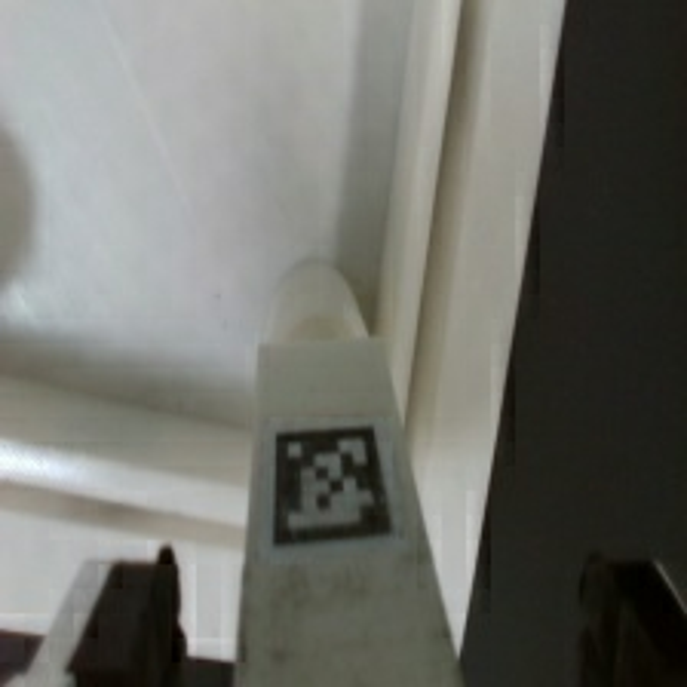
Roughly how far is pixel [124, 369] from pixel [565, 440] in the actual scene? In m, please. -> 0.156 metres.
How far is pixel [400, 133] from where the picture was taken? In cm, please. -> 15.3 centimetres.
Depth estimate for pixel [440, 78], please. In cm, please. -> 13.1 centimetres.
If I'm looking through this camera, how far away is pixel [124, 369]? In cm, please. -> 15.3 centimetres.
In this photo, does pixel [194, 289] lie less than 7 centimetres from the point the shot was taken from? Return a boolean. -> False
